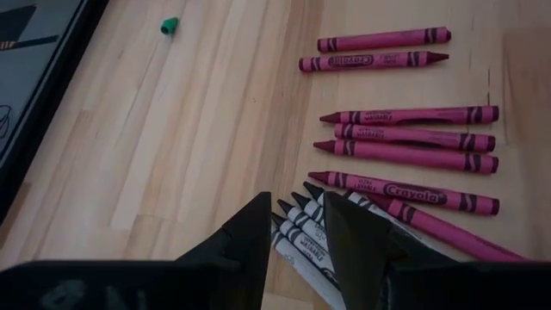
The gripper's remaining advance to be level with the magenta crayons is 0.051m.
Compared with the jaws, the magenta crayons is off to the right.
Going by the hand-eye camera, the hand must shift toward the magenta crayons up.
